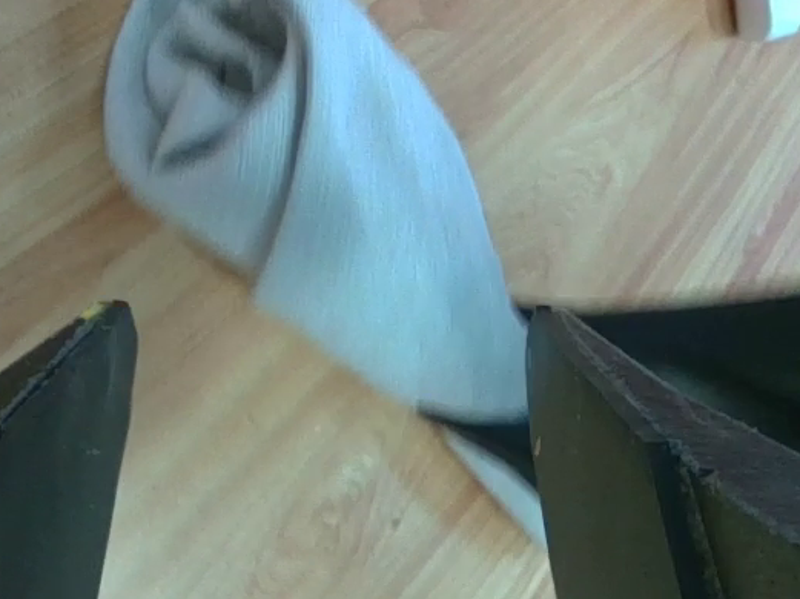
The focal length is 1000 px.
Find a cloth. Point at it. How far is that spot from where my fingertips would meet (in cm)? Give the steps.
Where the fingertips would meet: pixel (330, 333), depth ≈ 14.9 cm
Cloth: pixel (277, 129), depth ≈ 18.6 cm
Ahead = object depth - fingertip depth = 18.6 - 14.9 = 3.7 cm
Right of the fingertips ≈ -1.0 cm
Down from the fingertips ≈ -3.3 cm
Total distance = √(ahead² + right² + down²) = √(3.7² + (-1.0)² + (-3.3)²) = 5.1 cm
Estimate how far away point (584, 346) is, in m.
0.13
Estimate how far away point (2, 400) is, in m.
0.10
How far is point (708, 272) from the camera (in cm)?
42.1
